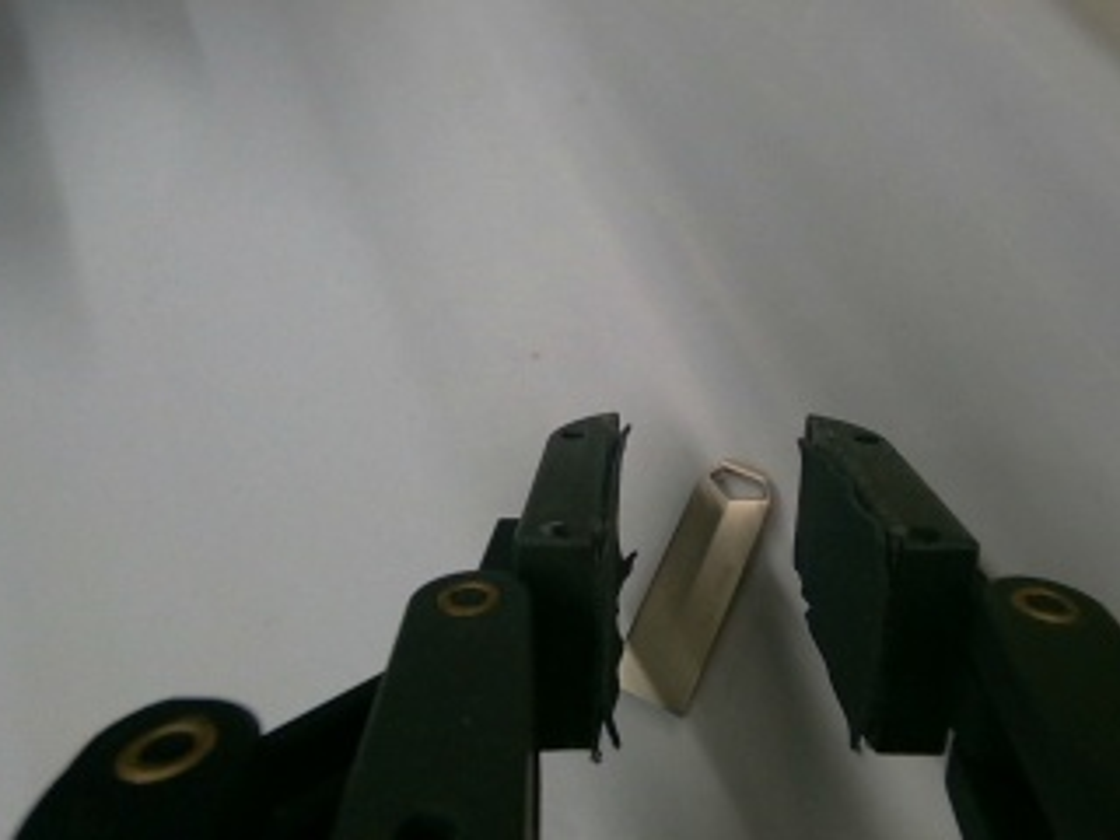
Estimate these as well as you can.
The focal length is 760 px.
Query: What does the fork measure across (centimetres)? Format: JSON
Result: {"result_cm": null}
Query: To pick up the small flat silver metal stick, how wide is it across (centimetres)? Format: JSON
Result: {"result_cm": 1.2}
